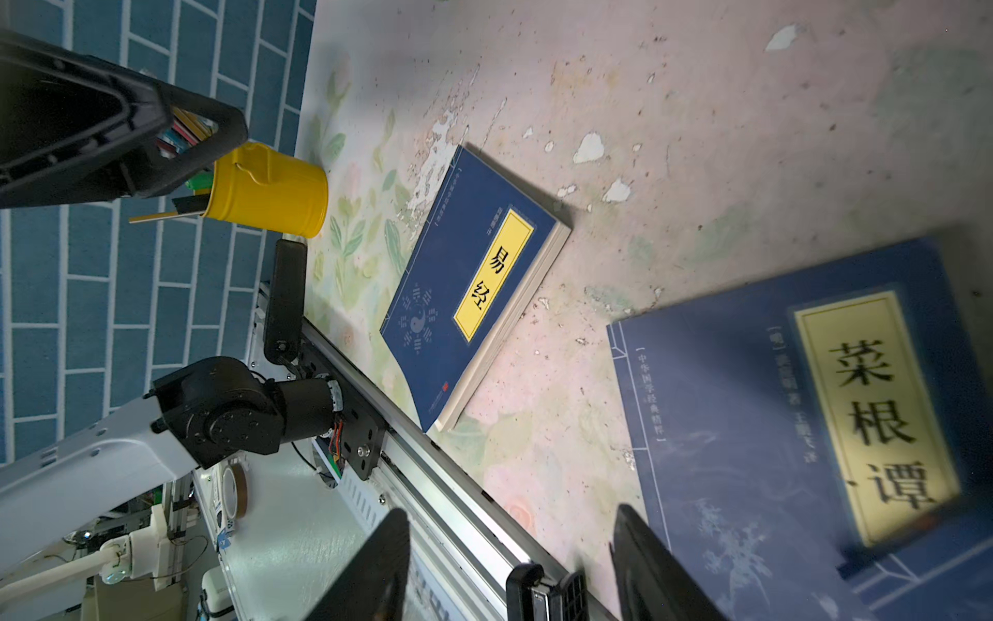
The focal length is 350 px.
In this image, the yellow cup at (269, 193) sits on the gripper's left.
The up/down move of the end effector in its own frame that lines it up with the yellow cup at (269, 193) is 3.3 cm up.
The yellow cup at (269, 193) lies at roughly 39.9 cm from the camera.
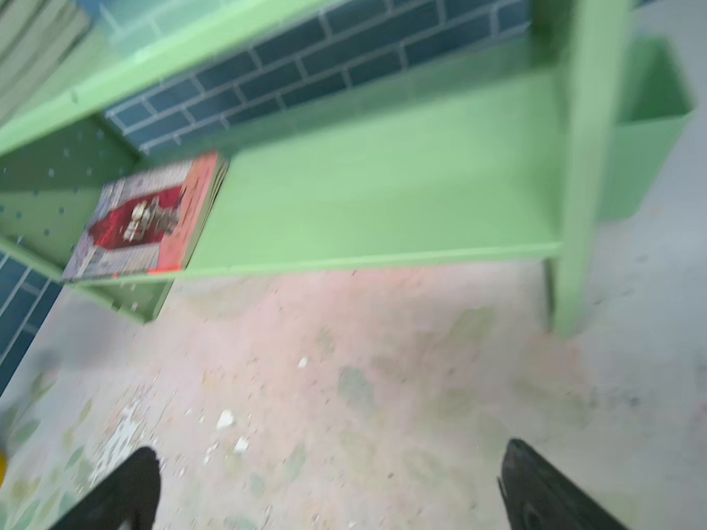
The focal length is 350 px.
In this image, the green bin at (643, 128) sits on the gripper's right.
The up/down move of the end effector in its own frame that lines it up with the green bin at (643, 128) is 5.7 cm up.
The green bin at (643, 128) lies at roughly 22.6 cm from the camera.
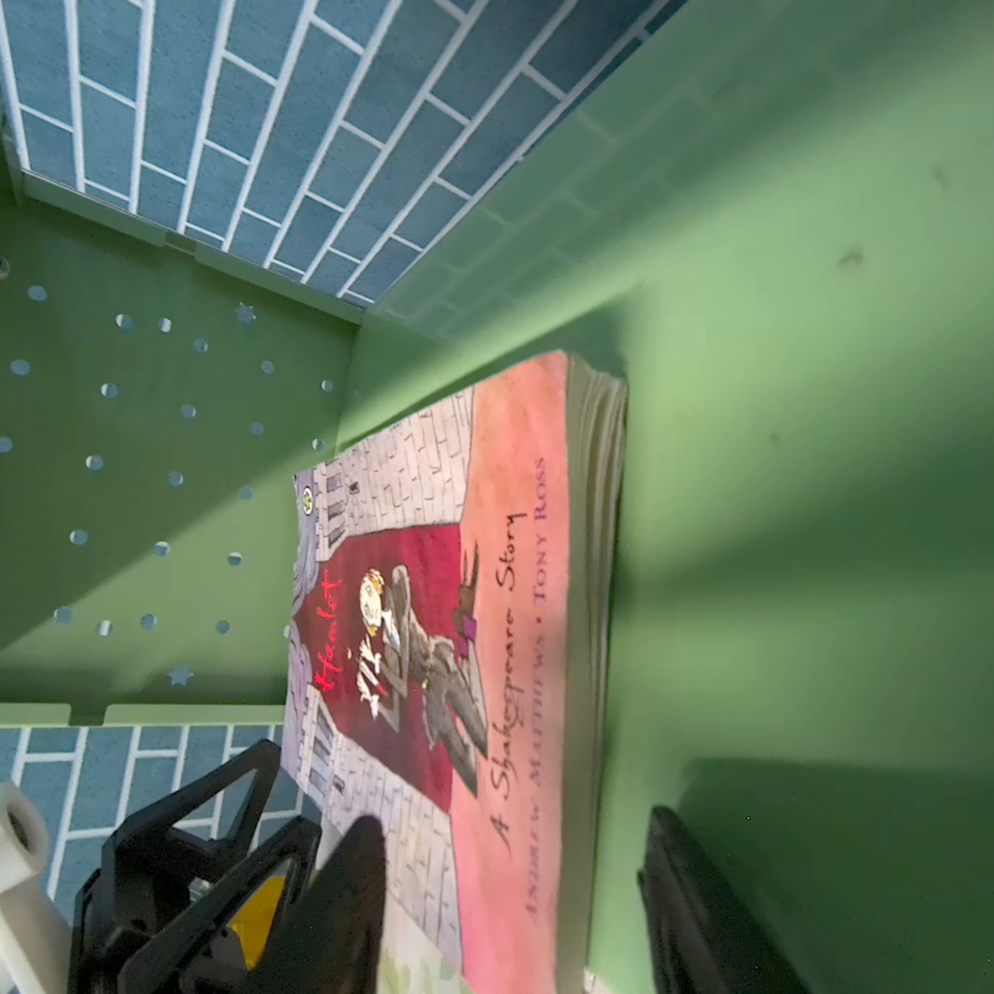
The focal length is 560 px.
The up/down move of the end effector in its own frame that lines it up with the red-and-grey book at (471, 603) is 0.6 cm up.
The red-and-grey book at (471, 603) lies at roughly 14.2 cm from the camera.
